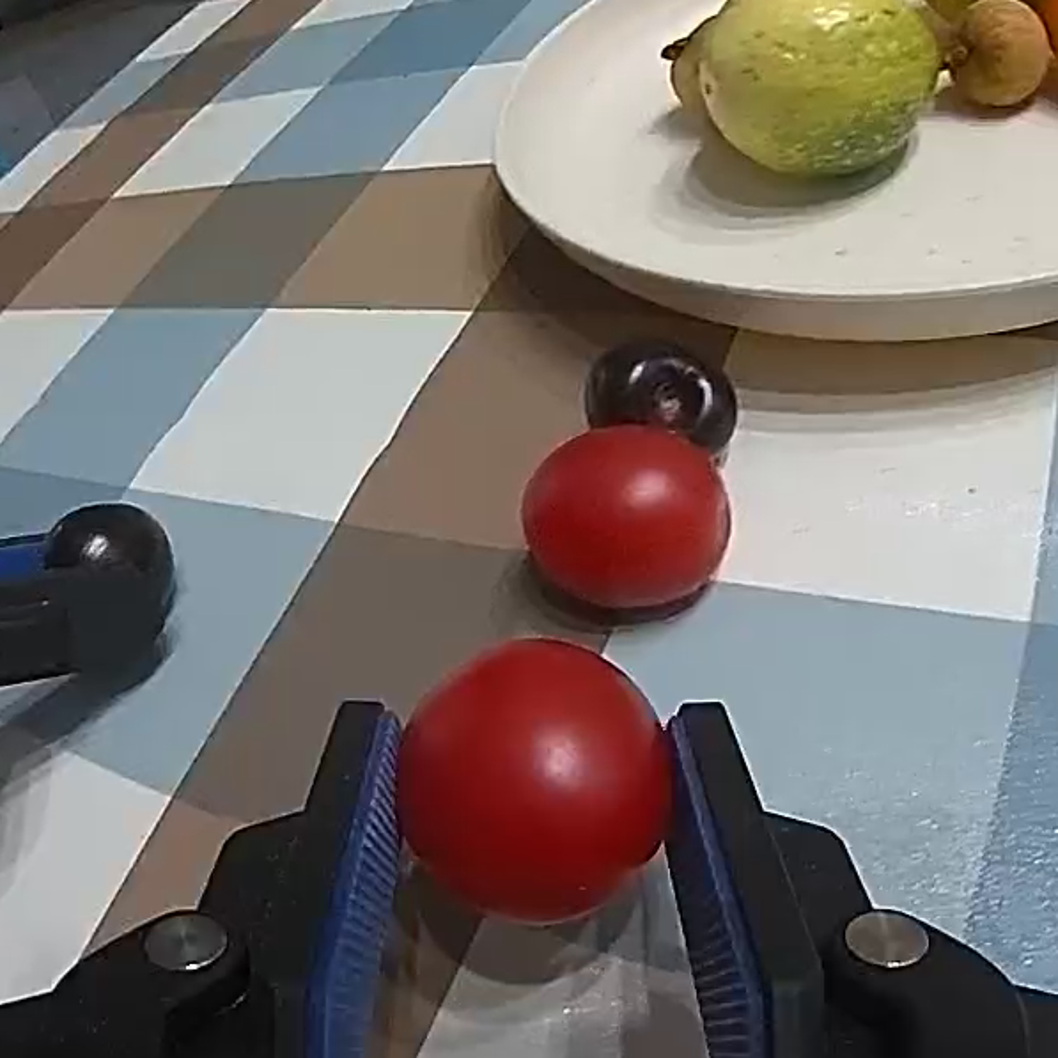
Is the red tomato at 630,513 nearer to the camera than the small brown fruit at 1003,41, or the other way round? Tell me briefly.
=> The red tomato is closer.
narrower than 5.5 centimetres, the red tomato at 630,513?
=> yes
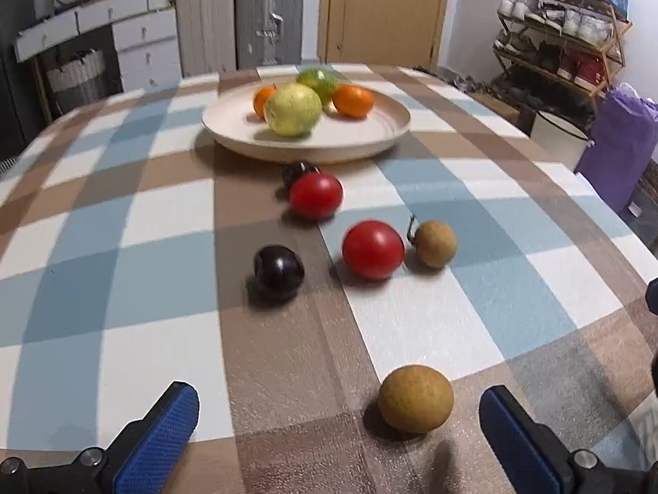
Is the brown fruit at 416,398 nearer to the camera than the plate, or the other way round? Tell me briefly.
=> The brown fruit is closer.
